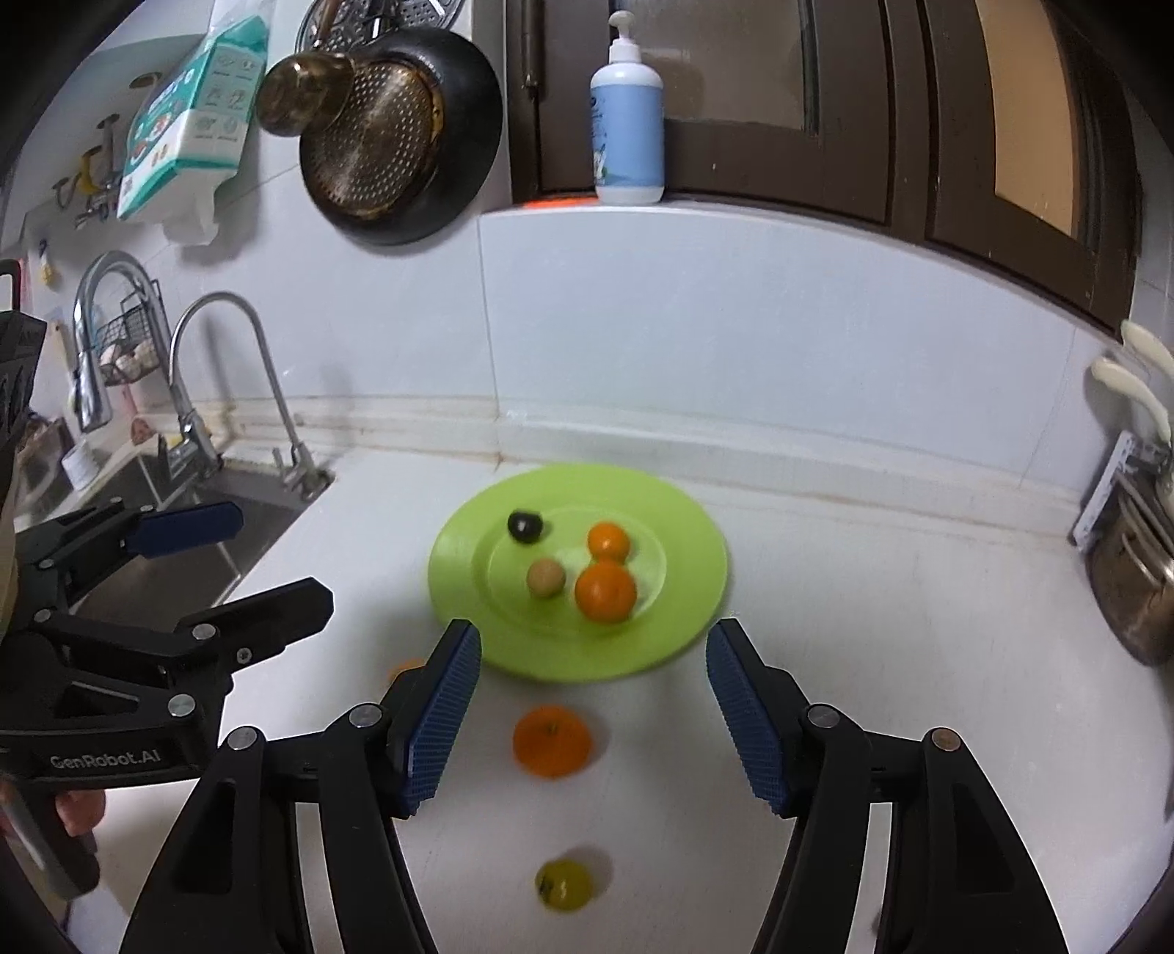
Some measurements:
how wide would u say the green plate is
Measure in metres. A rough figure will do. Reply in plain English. The width of the green plate is 0.21 meters.
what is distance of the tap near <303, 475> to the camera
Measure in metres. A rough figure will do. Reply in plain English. The depth of the tap near <303, 475> is 0.43 meters.
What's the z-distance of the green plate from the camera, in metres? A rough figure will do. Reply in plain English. The camera sees the green plate at a depth of 0.33 meters.
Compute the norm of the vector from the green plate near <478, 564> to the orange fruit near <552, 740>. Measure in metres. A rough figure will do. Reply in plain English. The direct distance between the green plate near <478, 564> and the orange fruit near <552, 740> works out to 0.16 meters.
